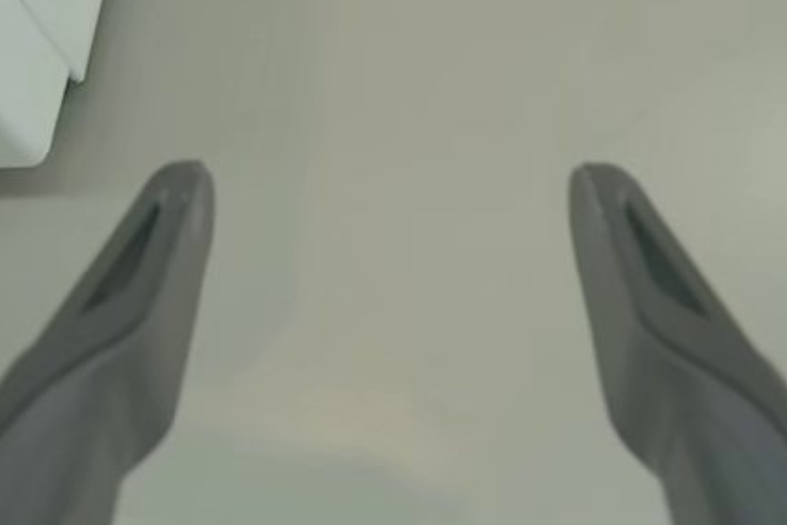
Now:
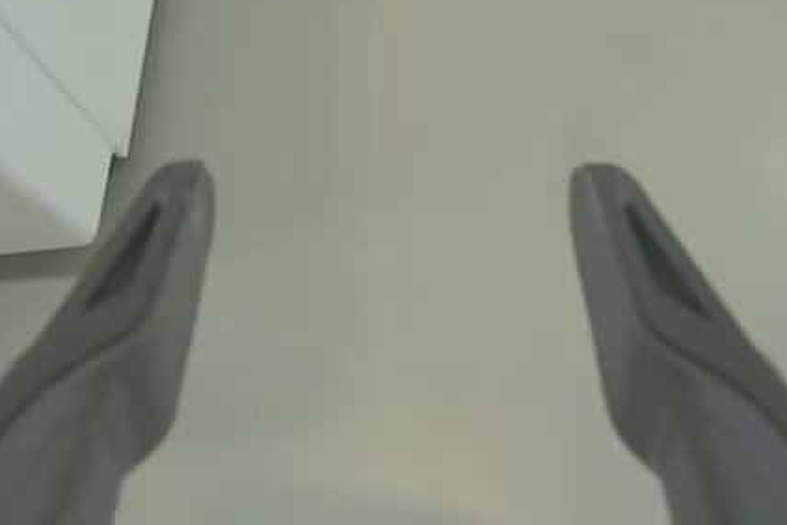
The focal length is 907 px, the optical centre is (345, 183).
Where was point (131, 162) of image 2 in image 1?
[87, 91]
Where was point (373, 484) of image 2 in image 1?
[318, 426]
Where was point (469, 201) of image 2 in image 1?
[433, 154]
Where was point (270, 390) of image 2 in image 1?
[219, 327]
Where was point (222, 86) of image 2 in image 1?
[186, 20]
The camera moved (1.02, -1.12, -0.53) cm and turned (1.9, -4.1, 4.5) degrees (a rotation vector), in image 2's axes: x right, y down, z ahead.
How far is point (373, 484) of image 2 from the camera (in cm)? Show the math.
In image 1: (318, 426)
Lens distortion: small
With the camera's turn undone = (318, 426) rotated by (-1.9, 4.1, -4.5) degrees = (403, 458)
Shift in x = 403 − 373 = 30 px
Pixels from centre = 403 − 345 = 58 px
Depth = (focal length × move right − pixels from centre × move ahead) ÷ shift = (907 × 1.02 − 58 × (-0.53)) ÷ 30 = (925.14 − (-30.74)) ÷ 30 = 955.88 ÷ 30 = 31.9 cm
